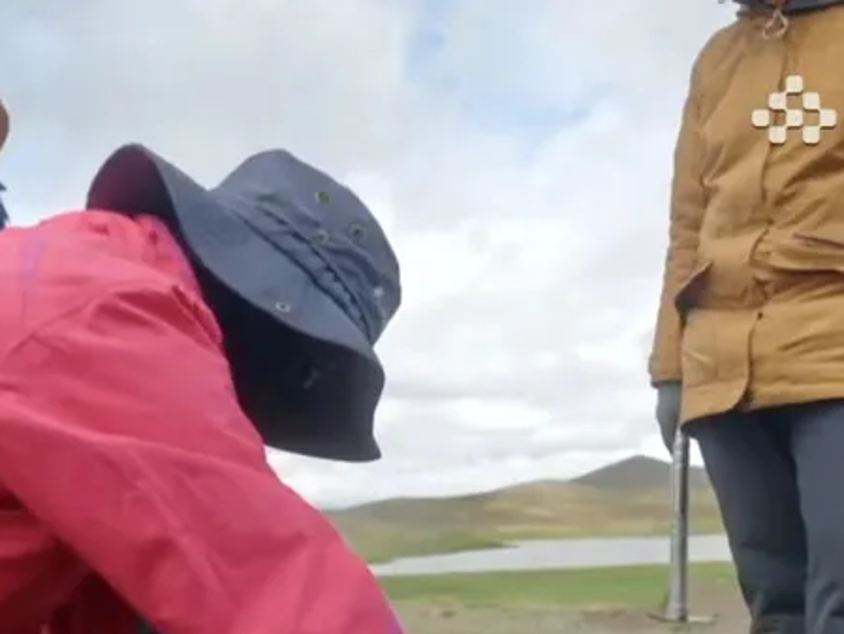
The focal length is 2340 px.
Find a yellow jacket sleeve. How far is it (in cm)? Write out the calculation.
Location: (679, 239)
Edges: (664, 382), (698, 70)
Size in the image = sqrt((698 - 664)^2 + (382 - 70)^2) = 314 px
True size ≈ 47.6 cm
Depth = focal length * true size / size in the image = 2340 * 47.6 / 314 = 354.7 cm
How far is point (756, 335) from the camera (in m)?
3.225
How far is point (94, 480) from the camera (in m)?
2.102
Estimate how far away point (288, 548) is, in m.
2.127
